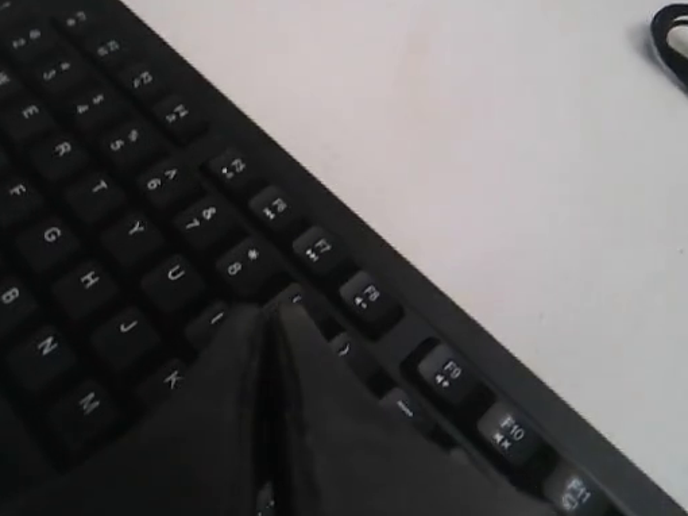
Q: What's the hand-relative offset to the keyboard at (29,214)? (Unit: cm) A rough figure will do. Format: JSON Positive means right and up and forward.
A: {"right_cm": -7, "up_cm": 0, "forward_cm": 8}
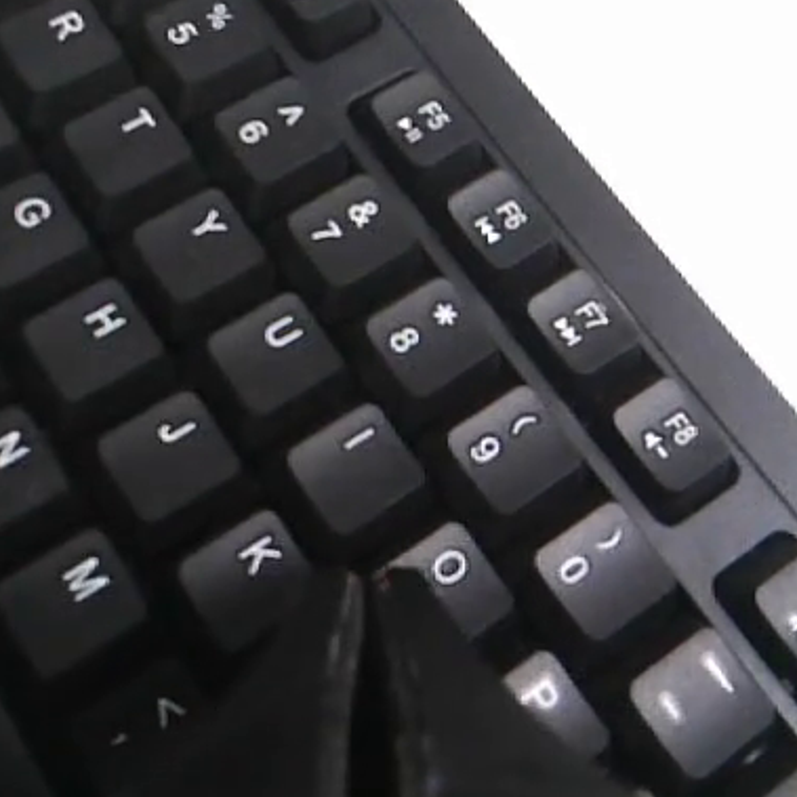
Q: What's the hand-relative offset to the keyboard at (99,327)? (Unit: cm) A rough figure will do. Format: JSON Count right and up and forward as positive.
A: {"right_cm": -3, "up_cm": 4, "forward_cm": 3}
